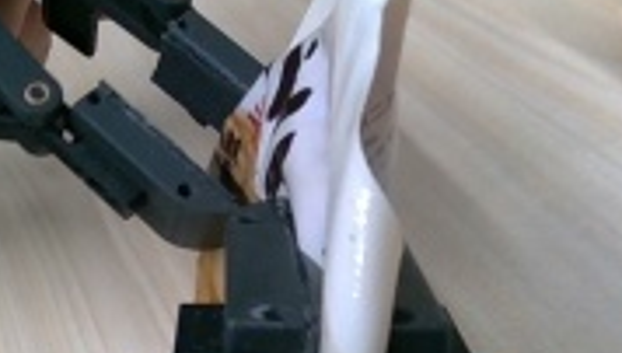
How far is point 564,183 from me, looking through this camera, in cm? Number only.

21.0

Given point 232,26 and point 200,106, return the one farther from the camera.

point 232,26

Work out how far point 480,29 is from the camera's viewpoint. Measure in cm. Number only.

25.5

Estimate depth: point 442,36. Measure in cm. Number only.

26.0

